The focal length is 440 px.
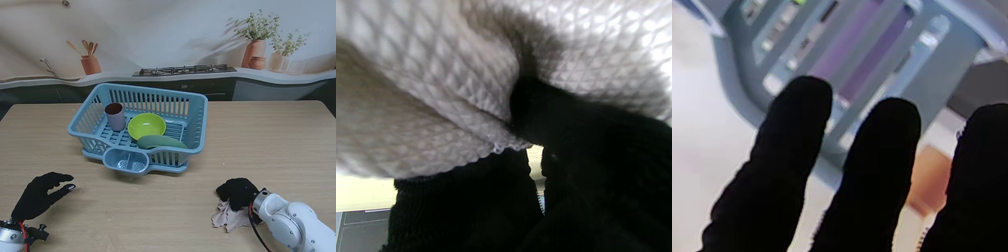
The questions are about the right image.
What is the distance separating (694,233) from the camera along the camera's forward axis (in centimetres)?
72.6

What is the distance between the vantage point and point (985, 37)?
0.27m

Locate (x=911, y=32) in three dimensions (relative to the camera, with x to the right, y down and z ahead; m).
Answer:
(0.043, -0.057, 0.272)

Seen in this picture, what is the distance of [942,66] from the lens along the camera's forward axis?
0.28 m

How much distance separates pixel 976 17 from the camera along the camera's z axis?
0.26 m

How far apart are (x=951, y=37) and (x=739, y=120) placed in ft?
1.69

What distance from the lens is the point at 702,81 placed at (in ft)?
2.46

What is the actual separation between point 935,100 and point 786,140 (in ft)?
0.56

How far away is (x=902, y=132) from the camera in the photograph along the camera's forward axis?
5.58 inches

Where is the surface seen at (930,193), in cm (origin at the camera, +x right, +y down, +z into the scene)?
(12.6, 9.5, 64.5)

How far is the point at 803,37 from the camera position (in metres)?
0.28

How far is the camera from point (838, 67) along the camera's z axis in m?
0.28

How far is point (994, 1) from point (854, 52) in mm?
87

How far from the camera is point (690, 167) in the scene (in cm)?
74.2

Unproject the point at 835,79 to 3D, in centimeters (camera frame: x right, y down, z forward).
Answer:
(-0.4, -3.0, 27.7)
